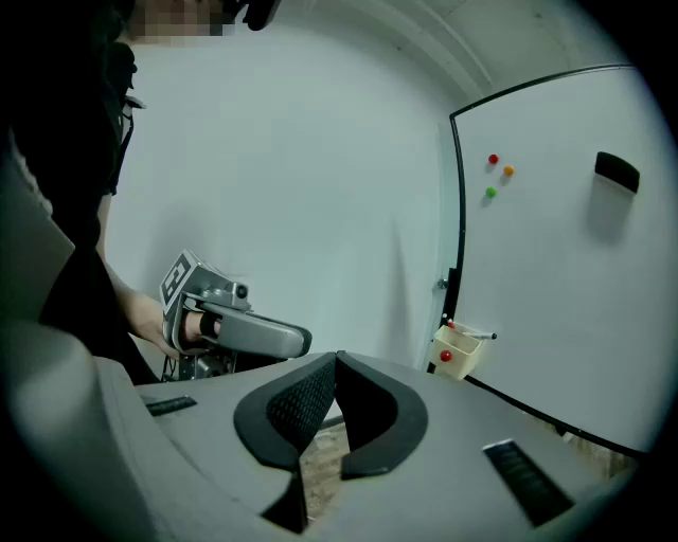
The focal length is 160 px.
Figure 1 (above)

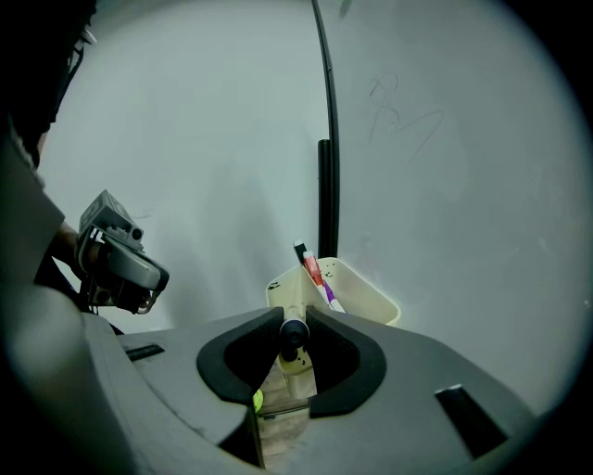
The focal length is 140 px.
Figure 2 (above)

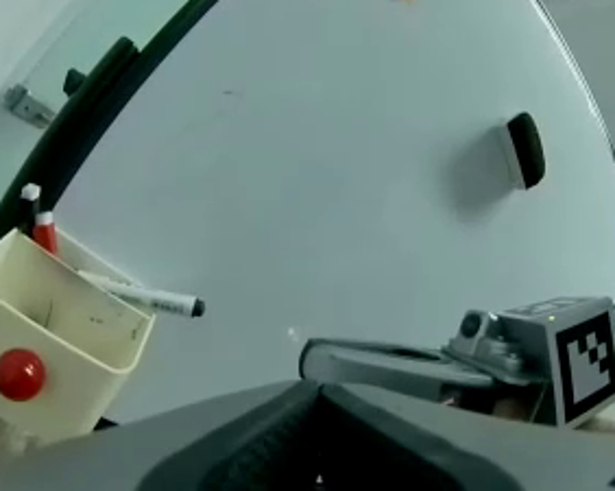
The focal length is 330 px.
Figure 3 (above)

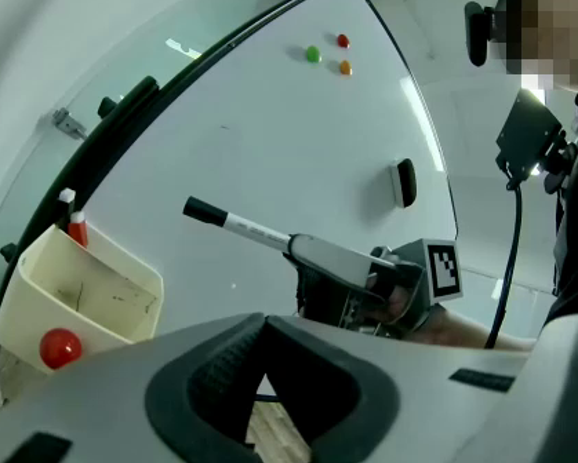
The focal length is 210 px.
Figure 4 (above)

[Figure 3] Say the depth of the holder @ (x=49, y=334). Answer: 16.5 cm
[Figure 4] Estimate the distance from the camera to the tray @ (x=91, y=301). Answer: 13.8 cm
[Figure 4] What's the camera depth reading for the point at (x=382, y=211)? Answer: 45.6 cm
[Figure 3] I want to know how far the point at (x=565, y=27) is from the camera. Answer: 183.9 cm
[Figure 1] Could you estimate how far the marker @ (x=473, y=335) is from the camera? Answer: 34.9 cm
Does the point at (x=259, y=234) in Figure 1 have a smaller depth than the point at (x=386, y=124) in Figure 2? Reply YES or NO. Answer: NO
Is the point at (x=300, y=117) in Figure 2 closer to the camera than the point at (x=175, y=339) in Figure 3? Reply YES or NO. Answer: NO
